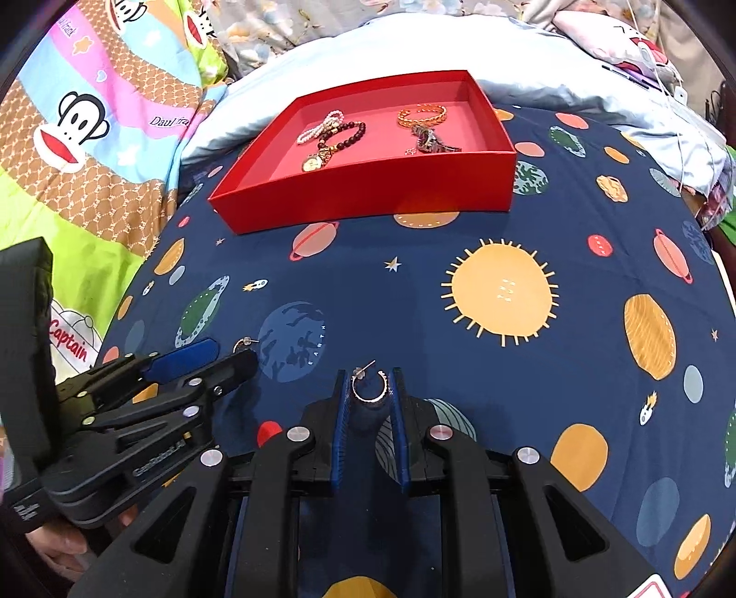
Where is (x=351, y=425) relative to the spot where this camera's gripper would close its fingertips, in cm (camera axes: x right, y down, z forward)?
(-1.1, 2.3, 1.0)

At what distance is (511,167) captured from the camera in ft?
0.477

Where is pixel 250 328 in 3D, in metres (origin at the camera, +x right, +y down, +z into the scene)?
(-0.083, 0.013, 0.186)

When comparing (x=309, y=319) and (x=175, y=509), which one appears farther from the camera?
(x=309, y=319)

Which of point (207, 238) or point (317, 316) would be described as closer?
point (317, 316)

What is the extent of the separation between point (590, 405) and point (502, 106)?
1.167 feet

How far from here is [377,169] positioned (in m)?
0.167

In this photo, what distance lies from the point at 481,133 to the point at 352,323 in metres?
0.237

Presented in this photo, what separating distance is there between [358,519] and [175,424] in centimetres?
9.5

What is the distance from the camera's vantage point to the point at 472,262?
166 mm

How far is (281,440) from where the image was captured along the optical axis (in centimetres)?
7.3

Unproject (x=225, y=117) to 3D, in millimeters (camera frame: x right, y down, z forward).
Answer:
(-284, -380, 414)

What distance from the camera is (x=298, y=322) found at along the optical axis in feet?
0.585

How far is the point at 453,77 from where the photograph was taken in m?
0.261

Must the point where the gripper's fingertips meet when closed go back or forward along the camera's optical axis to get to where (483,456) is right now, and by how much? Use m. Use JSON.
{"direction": "back", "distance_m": 0.063}

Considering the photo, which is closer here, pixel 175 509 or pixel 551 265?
pixel 175 509

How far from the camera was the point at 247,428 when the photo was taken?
15.1 cm

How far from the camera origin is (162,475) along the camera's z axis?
0.072 metres

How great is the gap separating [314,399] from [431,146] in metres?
0.229

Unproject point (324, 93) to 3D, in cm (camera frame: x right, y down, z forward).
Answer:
(-6.2, -29.7, 30.6)

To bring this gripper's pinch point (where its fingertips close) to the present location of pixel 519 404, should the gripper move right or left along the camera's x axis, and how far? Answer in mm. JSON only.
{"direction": "right", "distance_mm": 72}

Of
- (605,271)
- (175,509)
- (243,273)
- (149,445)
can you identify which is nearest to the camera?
(175,509)

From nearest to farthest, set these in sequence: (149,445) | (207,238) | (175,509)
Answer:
(175,509) → (149,445) → (207,238)

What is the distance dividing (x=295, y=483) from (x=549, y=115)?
429 mm

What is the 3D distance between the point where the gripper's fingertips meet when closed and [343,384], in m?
0.024

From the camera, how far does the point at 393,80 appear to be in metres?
0.279

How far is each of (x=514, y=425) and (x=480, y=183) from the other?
0.146 meters
